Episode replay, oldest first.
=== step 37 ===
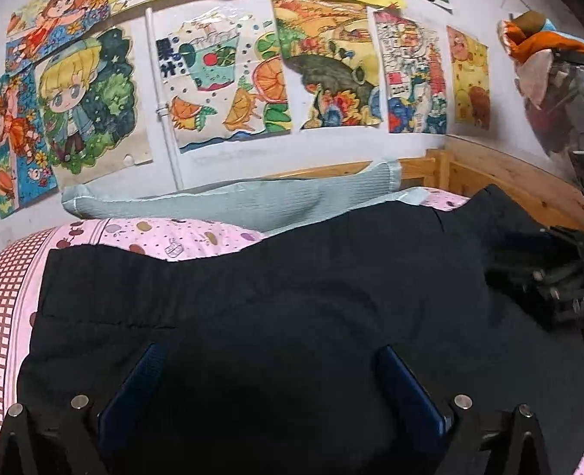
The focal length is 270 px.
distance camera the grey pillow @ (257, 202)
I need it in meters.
~0.487m

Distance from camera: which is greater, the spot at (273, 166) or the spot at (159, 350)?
the spot at (273, 166)

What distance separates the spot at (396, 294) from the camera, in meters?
~0.139m

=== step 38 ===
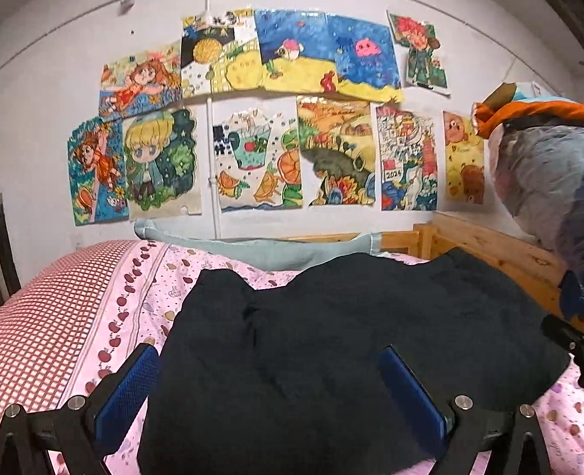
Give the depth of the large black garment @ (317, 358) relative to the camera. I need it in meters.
~0.216m

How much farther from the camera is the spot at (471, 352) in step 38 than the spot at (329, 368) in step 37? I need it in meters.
0.096m

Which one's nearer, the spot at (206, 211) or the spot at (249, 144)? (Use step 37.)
the spot at (206, 211)

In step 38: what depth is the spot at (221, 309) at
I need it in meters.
~0.280m

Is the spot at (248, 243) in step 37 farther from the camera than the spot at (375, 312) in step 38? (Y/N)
Y

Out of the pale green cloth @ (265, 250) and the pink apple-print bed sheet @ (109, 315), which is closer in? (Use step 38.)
the pink apple-print bed sheet

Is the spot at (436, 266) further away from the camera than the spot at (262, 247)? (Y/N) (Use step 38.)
N

